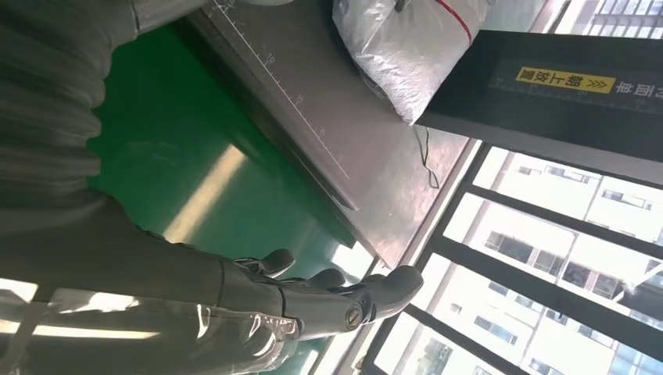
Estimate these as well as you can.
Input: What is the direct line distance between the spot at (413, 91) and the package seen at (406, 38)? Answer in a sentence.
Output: The distance from the spot at (413, 91) to the package seen at (406, 38) is 5.8 cm.
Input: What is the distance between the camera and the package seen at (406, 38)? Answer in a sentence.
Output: Relative to the camera, the package seen at (406, 38) sits at a depth of 29.6 cm.
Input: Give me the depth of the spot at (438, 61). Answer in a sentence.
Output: The photo places the spot at (438, 61) at a depth of 33.2 cm.
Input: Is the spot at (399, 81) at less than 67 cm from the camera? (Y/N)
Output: Y
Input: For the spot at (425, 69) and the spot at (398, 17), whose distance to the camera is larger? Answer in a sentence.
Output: Measured from the camera, the farther of the spot at (425, 69) and the spot at (398, 17) is the spot at (425, 69).
